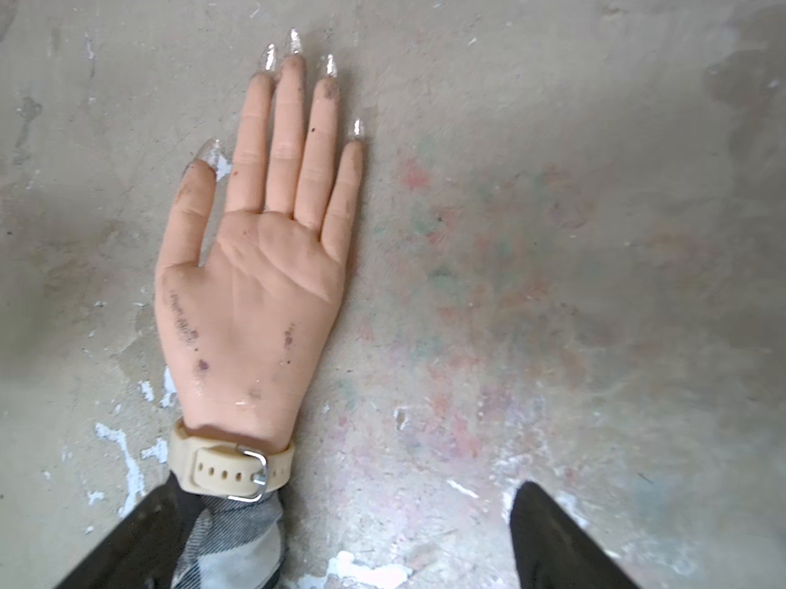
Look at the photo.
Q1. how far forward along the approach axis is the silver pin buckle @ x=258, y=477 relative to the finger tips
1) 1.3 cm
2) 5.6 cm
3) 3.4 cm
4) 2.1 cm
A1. 2

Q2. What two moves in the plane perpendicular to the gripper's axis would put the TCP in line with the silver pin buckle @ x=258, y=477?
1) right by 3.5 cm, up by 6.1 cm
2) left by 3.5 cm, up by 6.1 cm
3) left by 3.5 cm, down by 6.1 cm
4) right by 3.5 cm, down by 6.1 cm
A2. 3

